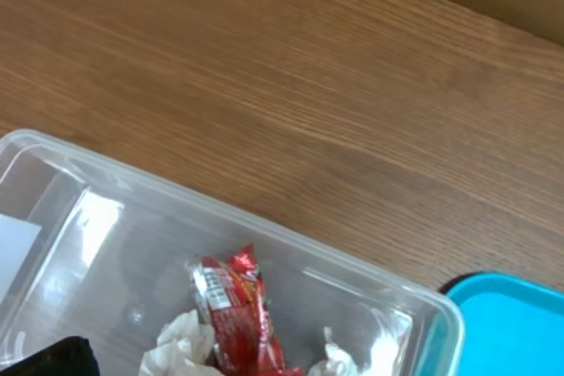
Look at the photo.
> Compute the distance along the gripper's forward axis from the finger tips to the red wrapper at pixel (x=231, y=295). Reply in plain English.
The fingertips would draw level with the red wrapper at pixel (x=231, y=295) after a forward move of 8.6 in.
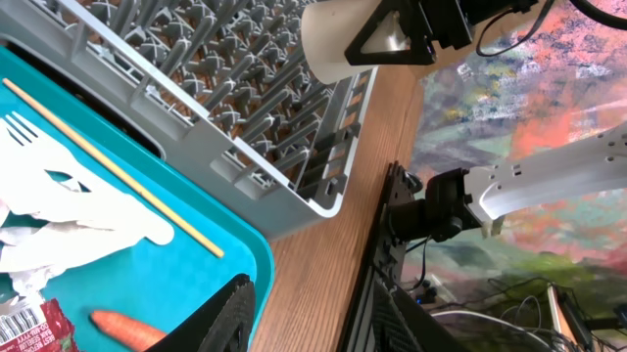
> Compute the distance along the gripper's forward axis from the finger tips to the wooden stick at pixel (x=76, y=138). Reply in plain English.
The fingertips would draw level with the wooden stick at pixel (x=76, y=138) after a forward move of 7.6 in.
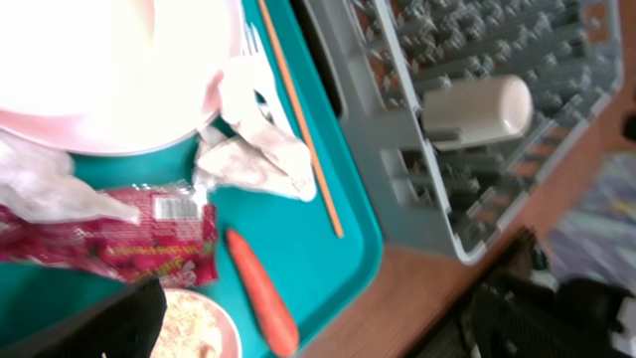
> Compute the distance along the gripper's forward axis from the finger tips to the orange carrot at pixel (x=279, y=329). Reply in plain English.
The fingertips would draw level with the orange carrot at pixel (x=279, y=329) after a forward move of 4.9 in.
